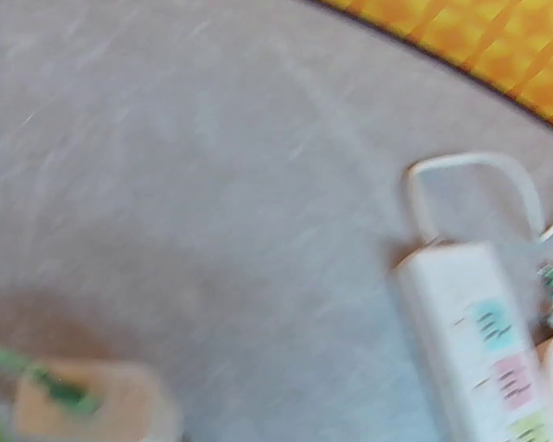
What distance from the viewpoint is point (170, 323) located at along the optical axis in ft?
0.908

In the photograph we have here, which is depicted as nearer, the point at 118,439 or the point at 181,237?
the point at 118,439

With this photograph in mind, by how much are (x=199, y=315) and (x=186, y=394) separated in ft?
0.149

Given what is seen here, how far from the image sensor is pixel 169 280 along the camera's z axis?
29.0 cm

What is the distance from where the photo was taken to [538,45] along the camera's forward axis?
1.780ft

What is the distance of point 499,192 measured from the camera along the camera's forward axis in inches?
18.18

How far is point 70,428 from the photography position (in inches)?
6.91

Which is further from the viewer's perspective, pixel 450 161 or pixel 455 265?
pixel 450 161

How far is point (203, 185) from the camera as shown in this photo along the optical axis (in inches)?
13.14

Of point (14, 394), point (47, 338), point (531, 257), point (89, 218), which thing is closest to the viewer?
point (14, 394)

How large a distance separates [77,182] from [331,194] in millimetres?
172

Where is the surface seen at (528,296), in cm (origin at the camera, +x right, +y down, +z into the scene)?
(21.3, 6.2, 40.4)

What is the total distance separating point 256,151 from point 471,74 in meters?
0.362

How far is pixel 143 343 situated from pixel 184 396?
35 millimetres

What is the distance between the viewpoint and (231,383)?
272 mm

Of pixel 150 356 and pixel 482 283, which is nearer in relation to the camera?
pixel 150 356

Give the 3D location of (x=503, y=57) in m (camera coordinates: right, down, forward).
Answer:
(0.274, -0.189, 0.566)

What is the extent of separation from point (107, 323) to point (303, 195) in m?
0.160

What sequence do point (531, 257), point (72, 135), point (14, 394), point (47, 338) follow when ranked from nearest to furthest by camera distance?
point (14, 394) < point (47, 338) < point (72, 135) < point (531, 257)

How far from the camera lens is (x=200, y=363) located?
0.890 feet

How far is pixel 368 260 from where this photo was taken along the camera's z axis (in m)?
0.354

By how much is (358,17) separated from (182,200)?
0.351 meters

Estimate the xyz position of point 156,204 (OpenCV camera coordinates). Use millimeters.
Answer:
(-71, -10, 313)
